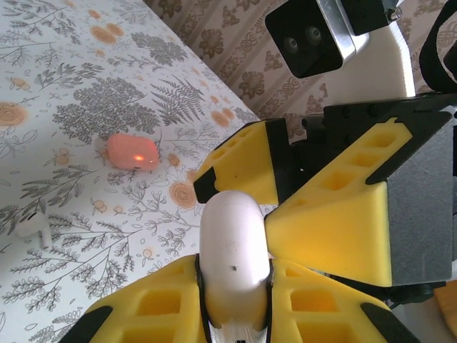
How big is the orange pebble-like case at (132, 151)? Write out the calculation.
Physical span ≈ 5.8 cm
Edges: (108, 150), (158, 153)
Span in the image = sqrt((158 - 108)^2 + (153 - 150)^2) = 50 px
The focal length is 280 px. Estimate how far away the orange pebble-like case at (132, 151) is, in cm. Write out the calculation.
Distance = focal length * physical span / span in the image = 280 * 5.8 / 50 = 32.5 cm
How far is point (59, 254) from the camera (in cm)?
23.3
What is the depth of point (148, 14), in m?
0.598
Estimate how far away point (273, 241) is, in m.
0.094
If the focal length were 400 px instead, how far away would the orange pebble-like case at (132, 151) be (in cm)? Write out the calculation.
Distance = focal length * physical span / span in the image = 400 * 5.8 / 50 = 46.4 cm
